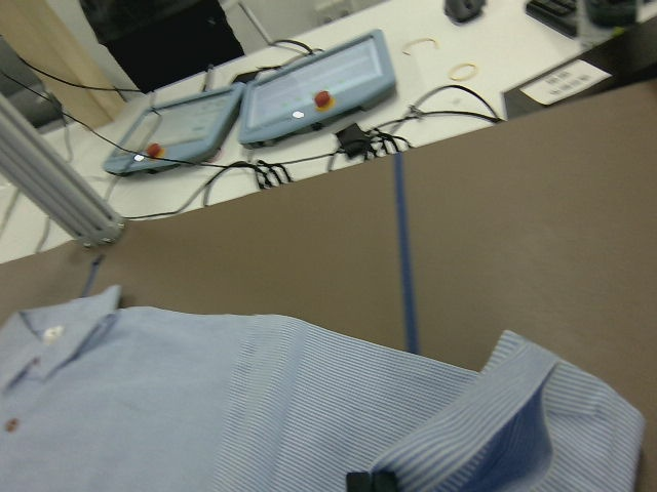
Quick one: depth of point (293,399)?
14.6 in
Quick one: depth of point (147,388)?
17.0 in
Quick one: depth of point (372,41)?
35.1 in
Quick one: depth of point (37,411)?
18.4 in
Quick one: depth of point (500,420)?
8.0 in
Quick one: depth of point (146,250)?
23.0 in
